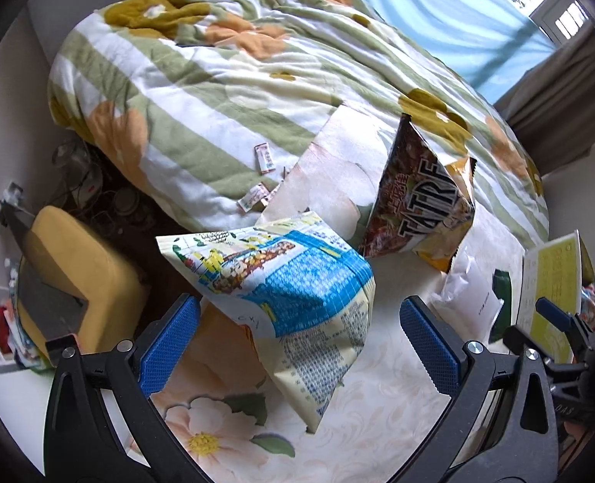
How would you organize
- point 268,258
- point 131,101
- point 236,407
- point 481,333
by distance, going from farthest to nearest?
1. point 131,101
2. point 481,333
3. point 236,407
4. point 268,258

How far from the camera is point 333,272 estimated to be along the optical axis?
10.8 cm

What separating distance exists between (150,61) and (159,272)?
0.711 m

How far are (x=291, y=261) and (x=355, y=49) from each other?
29.58 inches

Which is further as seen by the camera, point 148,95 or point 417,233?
point 148,95

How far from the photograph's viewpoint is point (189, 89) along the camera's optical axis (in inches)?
16.25

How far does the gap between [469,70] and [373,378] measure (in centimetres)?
144.2

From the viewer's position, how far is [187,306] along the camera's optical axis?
98mm

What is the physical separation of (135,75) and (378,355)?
68.0cm

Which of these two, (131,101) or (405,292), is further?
(131,101)

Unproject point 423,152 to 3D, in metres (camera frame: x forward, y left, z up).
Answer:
(0.144, -0.090, 0.063)

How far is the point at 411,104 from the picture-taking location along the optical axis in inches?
20.83

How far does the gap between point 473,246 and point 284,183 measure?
0.241m

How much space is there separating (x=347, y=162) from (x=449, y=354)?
0.191 metres

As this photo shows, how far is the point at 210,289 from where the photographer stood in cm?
10.5

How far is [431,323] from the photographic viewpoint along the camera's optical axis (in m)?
0.082

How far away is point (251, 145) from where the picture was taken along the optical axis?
424 millimetres

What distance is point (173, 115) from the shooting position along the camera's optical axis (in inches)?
15.67

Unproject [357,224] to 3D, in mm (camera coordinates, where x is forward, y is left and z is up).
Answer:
(203, -52, 14)

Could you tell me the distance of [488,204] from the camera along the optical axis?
522 mm

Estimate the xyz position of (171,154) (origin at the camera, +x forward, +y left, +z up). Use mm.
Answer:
(400, 250, 169)

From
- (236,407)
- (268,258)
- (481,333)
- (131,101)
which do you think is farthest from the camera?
(131,101)

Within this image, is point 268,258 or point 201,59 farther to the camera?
point 201,59
